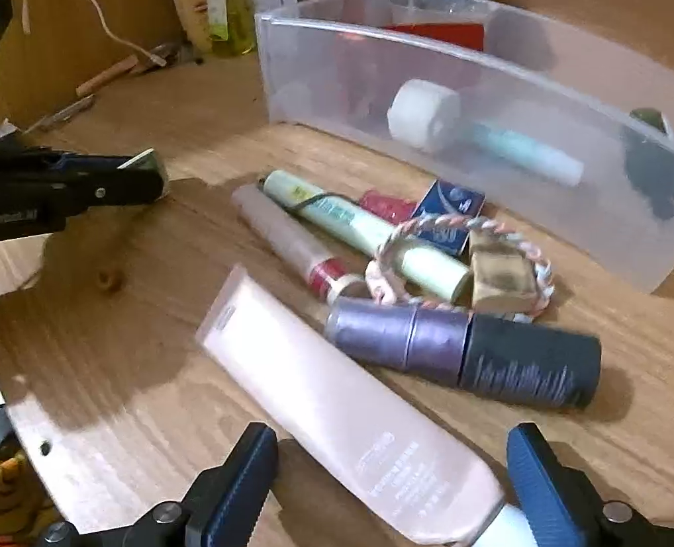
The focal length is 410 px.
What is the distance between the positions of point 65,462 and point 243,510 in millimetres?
91

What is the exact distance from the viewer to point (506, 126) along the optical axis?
0.159 m

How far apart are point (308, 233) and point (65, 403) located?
0.124 metres

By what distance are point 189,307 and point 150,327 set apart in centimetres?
1.9

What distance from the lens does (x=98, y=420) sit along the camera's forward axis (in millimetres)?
129

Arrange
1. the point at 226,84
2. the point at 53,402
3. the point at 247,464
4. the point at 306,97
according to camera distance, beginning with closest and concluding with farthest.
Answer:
the point at 247,464
the point at 53,402
the point at 306,97
the point at 226,84

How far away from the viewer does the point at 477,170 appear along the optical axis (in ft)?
0.614

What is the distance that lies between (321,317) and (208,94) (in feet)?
0.851

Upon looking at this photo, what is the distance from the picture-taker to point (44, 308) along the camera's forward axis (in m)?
0.169

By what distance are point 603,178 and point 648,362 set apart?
0.079m

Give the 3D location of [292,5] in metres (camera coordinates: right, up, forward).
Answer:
(-0.033, 0.169, 0.216)

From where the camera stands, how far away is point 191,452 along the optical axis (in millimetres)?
120

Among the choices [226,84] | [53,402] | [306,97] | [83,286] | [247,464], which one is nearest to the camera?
[247,464]

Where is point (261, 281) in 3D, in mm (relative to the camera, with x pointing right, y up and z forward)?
(-32, -3, 168)

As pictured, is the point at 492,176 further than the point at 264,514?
Yes

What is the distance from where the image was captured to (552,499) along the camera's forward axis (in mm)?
68

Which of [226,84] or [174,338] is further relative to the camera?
[226,84]

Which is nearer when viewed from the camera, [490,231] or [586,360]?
[586,360]

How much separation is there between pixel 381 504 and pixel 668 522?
0.340 ft

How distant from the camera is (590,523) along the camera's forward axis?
5.6cm

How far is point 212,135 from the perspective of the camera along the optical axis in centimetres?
26.1

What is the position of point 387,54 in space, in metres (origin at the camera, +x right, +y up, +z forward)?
(0.021, 0.105, 0.175)

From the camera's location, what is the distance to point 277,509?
10.7 centimetres
